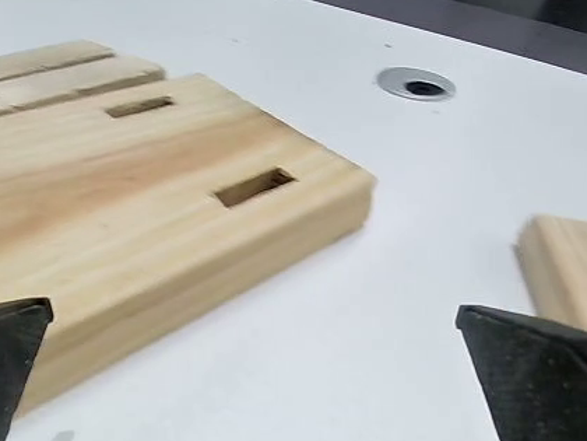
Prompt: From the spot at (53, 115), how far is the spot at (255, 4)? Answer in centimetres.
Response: 32.1

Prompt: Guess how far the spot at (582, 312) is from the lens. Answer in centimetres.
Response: 14.9

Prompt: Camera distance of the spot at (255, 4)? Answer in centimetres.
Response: 47.2

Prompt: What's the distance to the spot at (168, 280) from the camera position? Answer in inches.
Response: 5.3

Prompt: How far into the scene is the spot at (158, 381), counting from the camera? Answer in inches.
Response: 5.0

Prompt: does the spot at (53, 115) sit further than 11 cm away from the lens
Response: yes

